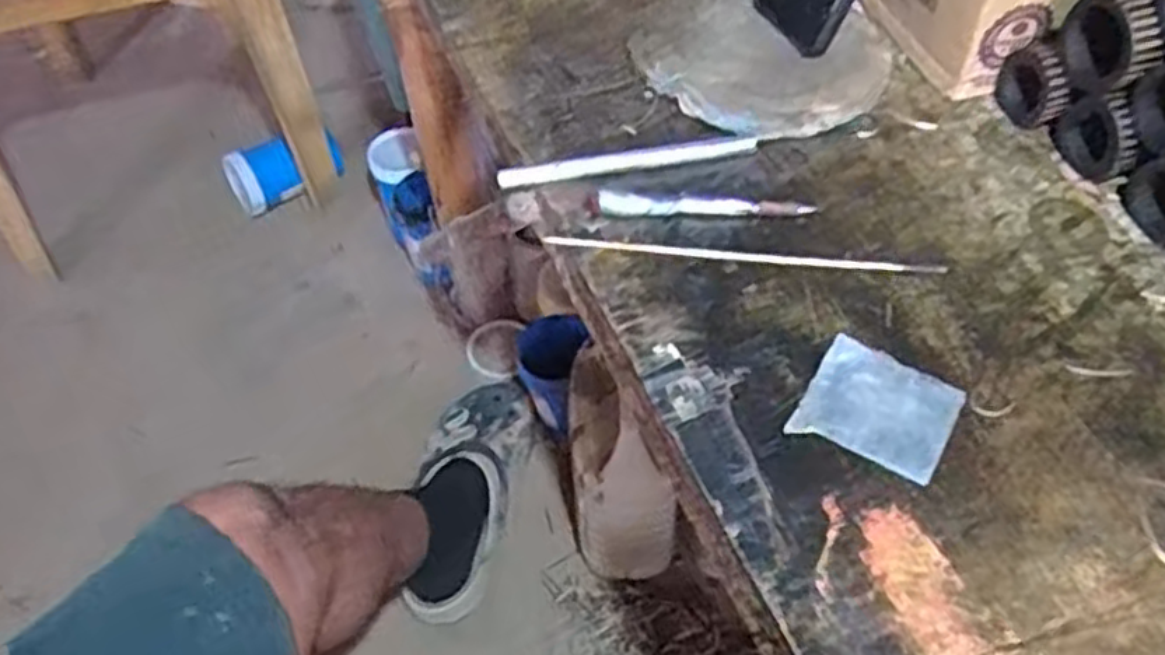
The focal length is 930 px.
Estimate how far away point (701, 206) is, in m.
0.547
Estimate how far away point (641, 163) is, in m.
0.576
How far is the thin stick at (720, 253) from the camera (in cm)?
53.4
